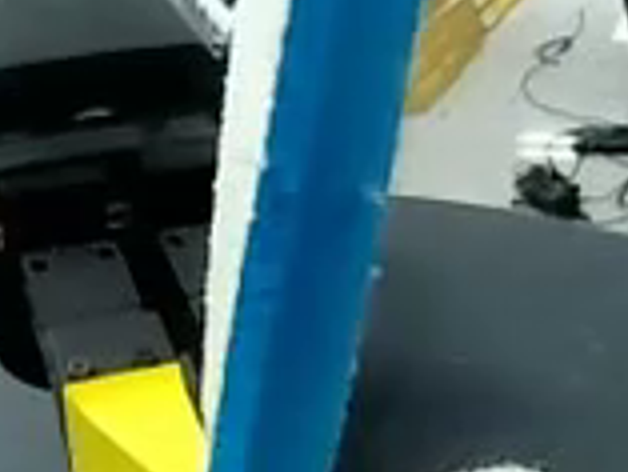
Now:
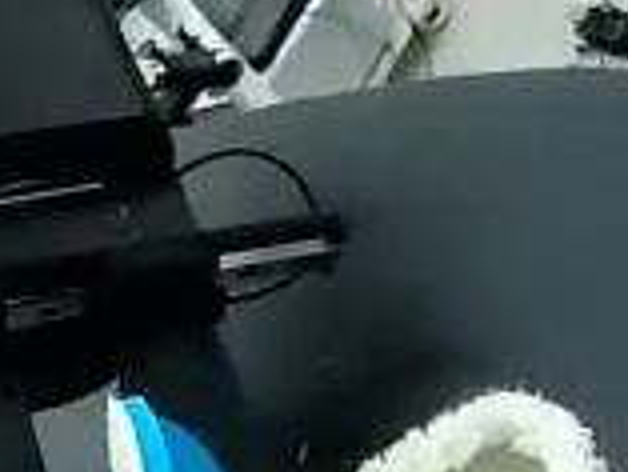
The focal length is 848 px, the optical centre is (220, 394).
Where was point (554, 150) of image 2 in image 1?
[512, 282]
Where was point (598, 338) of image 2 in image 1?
[527, 444]
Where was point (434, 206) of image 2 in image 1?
[394, 308]
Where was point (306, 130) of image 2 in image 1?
hidden
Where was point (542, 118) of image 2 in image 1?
[505, 253]
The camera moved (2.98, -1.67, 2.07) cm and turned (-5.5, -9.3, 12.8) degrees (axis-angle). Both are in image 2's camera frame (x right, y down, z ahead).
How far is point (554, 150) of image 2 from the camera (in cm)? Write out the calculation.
Match in image 1: (512, 282)
Lens distortion: too large to triangulate
Estimated depth ≈ 23.8 cm
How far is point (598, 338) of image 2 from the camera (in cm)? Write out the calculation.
Match in image 1: (527, 444)
Lens distortion: too large to triangulate
Estimated depth ≈ 19.2 cm
